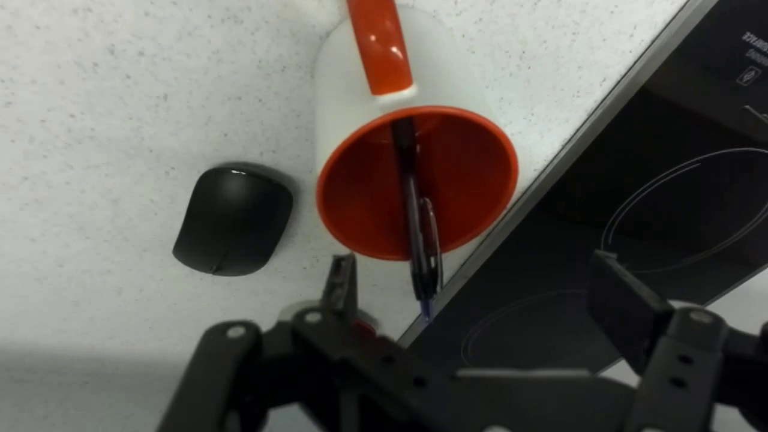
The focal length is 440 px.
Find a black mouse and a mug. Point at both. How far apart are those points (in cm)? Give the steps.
Black mouse: at (234, 222), depth ≈ 28.5 cm
Mug: at (342, 84), depth ≈ 17.3 cm
Offset in the image plane ≈ 9.8 cm
Depth offset = 28.5 − 17.3 = 11.2 cm
Straight-line distance = √(offset in the image plane² + depth offset²) = √(9.8² + 11.2²) = 14.9 cm
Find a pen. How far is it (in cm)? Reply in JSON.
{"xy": [412, 204], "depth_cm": 20.3}
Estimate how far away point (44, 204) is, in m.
0.282
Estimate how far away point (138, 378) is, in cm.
45.7
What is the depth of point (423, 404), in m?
0.079
